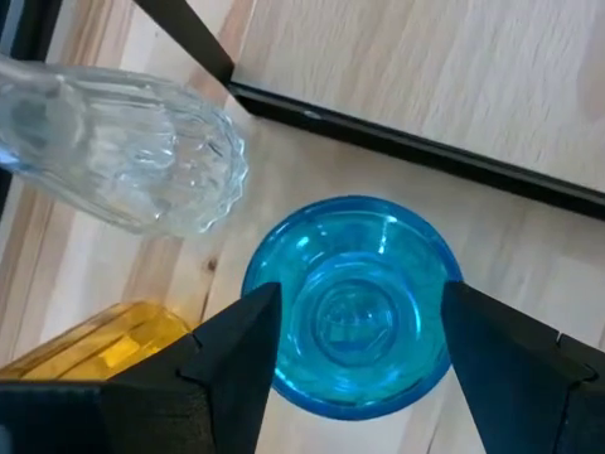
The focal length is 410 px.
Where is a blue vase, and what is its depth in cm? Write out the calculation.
Location: (353, 303)
Endpoints: (323, 201), (394, 411)
Span in the image = sqrt((394 - 323)^2 + (411 - 201)^2) = 222 px
Actual span: about 6.6 cm
Distance = focal length * actual span / span in the image = 410 * 6.6 / 222 = 12.2 cm
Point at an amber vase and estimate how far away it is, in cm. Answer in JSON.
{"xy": [96, 342], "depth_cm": 15.5}
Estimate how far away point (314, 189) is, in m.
0.201
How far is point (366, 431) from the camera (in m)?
0.202
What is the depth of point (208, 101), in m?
0.202
